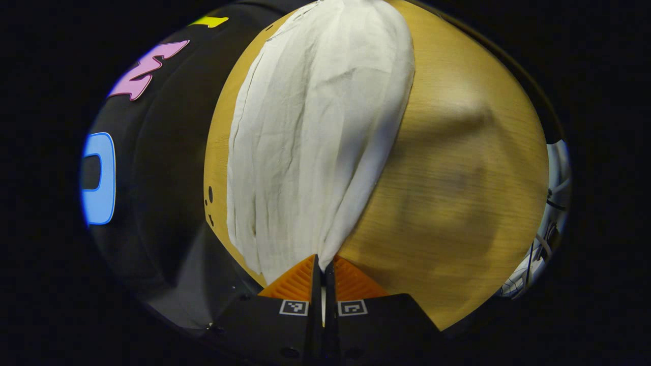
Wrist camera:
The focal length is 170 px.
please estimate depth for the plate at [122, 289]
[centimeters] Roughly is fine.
No plate in this image.
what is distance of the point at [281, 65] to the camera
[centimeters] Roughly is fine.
16
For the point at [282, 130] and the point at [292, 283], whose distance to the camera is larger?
point at [282, 130]
